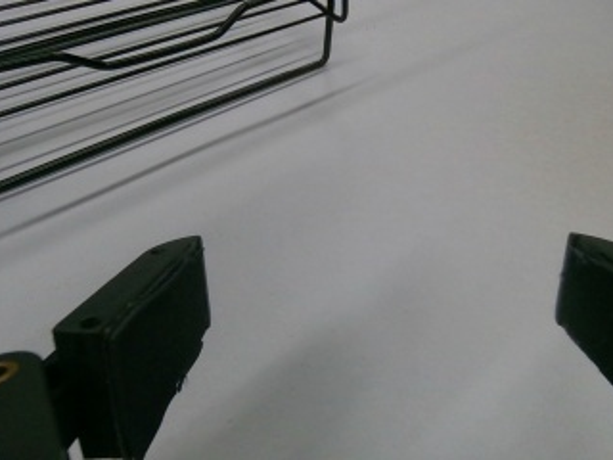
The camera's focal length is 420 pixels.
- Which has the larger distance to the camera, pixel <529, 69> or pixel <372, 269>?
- pixel <529, 69>
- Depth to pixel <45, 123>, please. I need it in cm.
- 21.9 centimetres
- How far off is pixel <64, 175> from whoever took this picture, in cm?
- 19.8 centimetres
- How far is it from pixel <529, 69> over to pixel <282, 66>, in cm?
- 15.6 centimetres
